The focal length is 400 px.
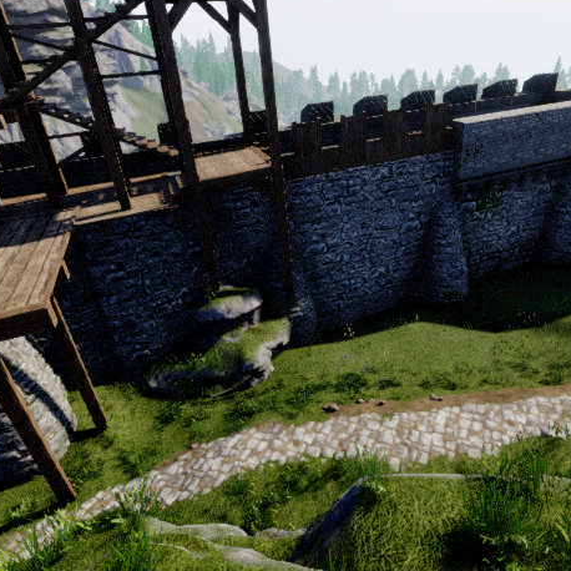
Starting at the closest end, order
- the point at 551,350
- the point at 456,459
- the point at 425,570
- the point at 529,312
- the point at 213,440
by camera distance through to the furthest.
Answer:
the point at 425,570 < the point at 456,459 < the point at 213,440 < the point at 551,350 < the point at 529,312

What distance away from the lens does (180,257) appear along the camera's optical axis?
1473 centimetres

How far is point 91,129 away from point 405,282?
51.1 ft

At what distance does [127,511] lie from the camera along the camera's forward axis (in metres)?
7.53

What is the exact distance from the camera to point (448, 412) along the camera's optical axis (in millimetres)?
12240

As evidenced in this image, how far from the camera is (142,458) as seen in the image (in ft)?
41.0

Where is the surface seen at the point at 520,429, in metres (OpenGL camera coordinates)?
(6.68, -4.03, -11.42)

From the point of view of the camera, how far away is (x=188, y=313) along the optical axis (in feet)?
50.3

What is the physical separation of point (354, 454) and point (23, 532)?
28.2 ft

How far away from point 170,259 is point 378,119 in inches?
495

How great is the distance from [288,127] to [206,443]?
45.6ft

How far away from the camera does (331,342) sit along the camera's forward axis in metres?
18.2

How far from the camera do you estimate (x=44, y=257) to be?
10.7 m

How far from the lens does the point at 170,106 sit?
13.8 meters

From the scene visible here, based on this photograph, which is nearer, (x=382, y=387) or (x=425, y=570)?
(x=425, y=570)

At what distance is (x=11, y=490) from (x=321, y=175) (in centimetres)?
1420

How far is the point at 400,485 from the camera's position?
602 centimetres

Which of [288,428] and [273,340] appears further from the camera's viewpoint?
[273,340]

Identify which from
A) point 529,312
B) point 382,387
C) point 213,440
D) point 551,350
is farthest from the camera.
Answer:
point 529,312

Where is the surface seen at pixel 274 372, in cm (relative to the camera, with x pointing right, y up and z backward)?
(-38, -328, -1585)

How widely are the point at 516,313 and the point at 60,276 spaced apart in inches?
729

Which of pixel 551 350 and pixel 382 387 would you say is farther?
pixel 551 350

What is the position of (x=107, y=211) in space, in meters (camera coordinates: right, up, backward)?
(-5.99, 2.57, -13.62)
